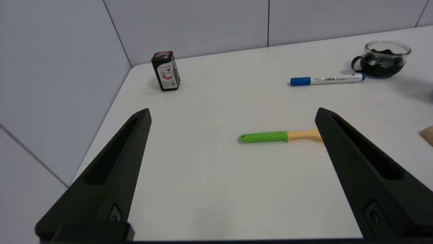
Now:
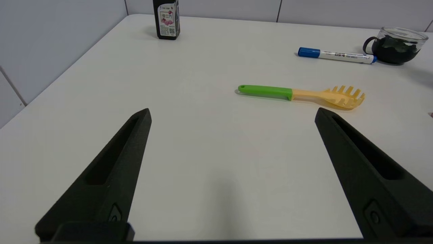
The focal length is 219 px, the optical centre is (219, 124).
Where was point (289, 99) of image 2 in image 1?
[286, 140]
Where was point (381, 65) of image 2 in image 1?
[371, 81]
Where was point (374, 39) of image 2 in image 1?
[360, 58]
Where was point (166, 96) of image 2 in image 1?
[178, 156]
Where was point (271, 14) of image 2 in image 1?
[261, 39]
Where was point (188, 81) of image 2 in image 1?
[195, 136]
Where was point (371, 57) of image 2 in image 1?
[360, 75]
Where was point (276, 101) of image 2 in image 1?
[275, 144]
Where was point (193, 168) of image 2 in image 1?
[211, 229]
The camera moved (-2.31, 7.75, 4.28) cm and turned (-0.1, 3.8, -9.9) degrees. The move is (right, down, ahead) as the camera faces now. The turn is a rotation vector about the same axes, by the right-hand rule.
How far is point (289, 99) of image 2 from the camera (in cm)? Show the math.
Same point in image 1: (286, 140)
Lens distortion: small
Without the rotation = (286, 140) rotated by (0.1, -3.8, 9.9) degrees = (267, 149)
Parallax in y = 149 - 99 = 50 px
Pixels from centre = 149 - 124 = 25 px
Depth = (focal length × move down - pixels from centre × move ahead) / parallax = (219 × 7.75 - 25 × 4.28) / 50 = (1697.25 - 107) / 50 = 1590.25 / 50 = 31.8 cm
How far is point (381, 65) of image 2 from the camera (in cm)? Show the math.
Same point in image 1: (371, 81)
Lens distortion: small
Without the rotation = (371, 81) rotated by (0.1, -3.8, 9.9) degrees = (355, 107)
Parallax in y = 107 - 65 = 42 px
Pixels from centre = 107 - 124 = -17 px
Depth = (focal length × move down - pixels from centre × move ahead) / parallax = (219 × 7.75 - (-17) × 4.28) / 42 = (1697.25 - (-72.76)) / 42 = 1770.01 / 42 = 42.1 cm
